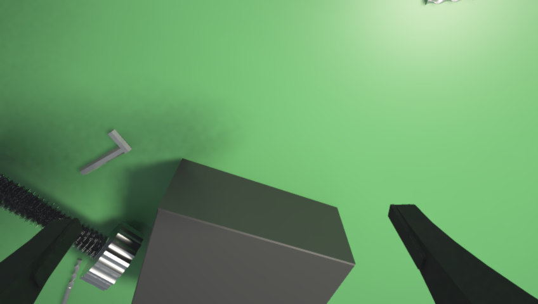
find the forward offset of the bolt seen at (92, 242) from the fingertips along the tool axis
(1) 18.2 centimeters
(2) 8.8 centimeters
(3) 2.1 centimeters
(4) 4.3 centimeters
(2) 8.8 centimeters
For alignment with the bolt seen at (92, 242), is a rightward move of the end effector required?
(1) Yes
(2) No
(2) No
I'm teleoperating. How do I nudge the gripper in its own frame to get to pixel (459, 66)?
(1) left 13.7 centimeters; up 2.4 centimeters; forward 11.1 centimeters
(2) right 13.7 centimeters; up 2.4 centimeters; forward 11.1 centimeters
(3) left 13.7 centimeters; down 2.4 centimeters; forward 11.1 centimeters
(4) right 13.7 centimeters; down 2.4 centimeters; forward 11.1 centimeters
(2) right 13.7 centimeters; up 2.4 centimeters; forward 11.1 centimeters
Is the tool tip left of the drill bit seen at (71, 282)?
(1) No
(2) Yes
(1) No
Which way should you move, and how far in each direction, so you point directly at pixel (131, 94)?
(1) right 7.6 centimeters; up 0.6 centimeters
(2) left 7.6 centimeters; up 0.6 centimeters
(2) left 7.6 centimeters; up 0.6 centimeters
